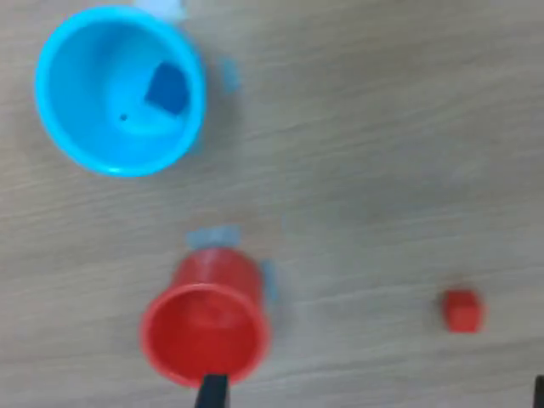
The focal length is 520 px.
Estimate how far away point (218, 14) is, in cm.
35.9
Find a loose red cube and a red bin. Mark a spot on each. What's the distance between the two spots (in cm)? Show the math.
Loose red cube: at (462, 309), depth ≈ 42.5 cm
Red bin: at (212, 273), depth ≈ 38.7 cm
Offset in the image plane ≈ 20.2 cm
Depth offset = 42.5 − 38.7 = 3.8 cm
Total distance = √(offset in the image plane² + depth offset²) = √(20.2² + 3.8²) = 20.6 cm
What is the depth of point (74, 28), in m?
0.295
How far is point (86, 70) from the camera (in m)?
0.350
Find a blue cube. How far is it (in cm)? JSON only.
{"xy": [167, 88], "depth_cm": 35.1}
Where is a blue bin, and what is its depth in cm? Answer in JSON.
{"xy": [76, 127], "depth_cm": 33.9}
